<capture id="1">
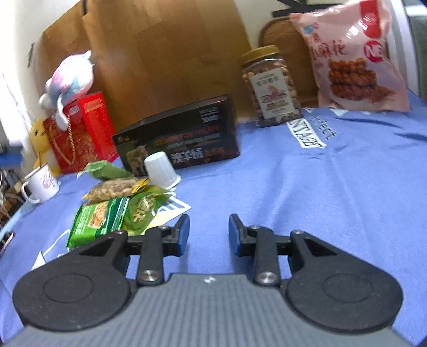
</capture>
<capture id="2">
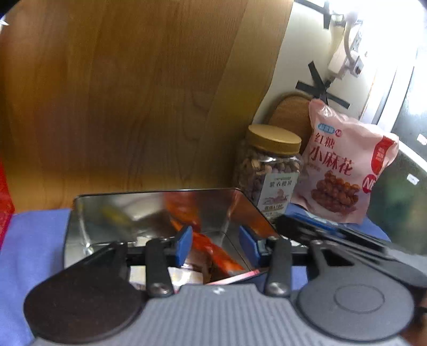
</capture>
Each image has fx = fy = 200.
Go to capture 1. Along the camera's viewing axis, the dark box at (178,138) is 292 mm out.
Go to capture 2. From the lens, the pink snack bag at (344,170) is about 340 mm away.
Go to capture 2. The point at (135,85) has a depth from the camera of 220 mm.
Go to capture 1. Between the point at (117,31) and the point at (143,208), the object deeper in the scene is the point at (117,31).
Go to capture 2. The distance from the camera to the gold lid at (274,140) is 275 mm.
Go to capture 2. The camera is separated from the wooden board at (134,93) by 227 mm.
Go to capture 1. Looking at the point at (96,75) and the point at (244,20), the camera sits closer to the point at (244,20).
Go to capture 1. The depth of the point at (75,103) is 398 mm.
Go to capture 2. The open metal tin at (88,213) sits 181 mm from the camera.
